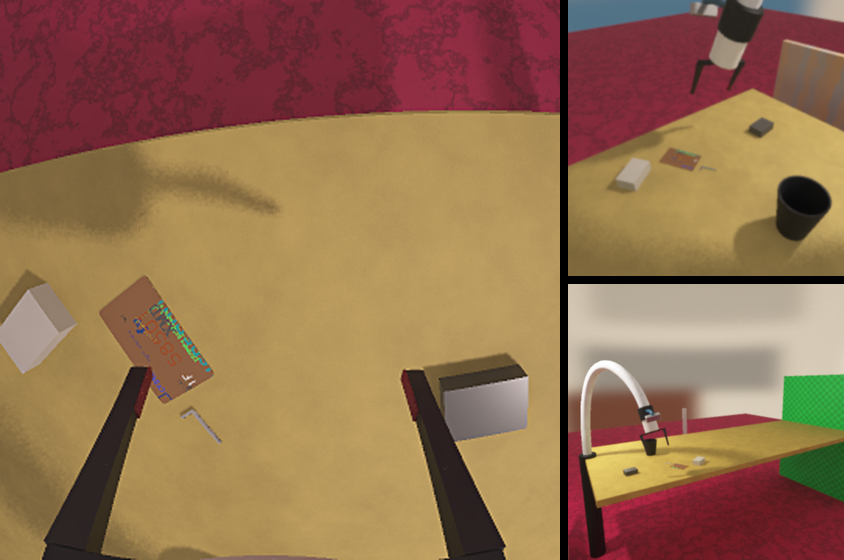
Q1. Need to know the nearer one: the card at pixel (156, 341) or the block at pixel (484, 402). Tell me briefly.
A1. The block is nearer.

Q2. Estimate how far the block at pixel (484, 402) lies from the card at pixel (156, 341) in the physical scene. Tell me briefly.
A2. approx 227 mm

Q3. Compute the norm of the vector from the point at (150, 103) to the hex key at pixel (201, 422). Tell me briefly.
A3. 808 mm or so.

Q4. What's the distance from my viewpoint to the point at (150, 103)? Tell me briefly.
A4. Roughly 893 mm from the viewpoint.

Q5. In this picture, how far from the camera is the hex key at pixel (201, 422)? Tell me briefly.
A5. Estimated at 307 mm.

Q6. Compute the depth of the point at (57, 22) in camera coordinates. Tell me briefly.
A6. The depth is 889 mm.

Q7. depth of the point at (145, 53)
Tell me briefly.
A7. Around 869 mm.

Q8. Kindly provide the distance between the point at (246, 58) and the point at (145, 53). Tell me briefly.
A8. About 246 mm, straight-line.

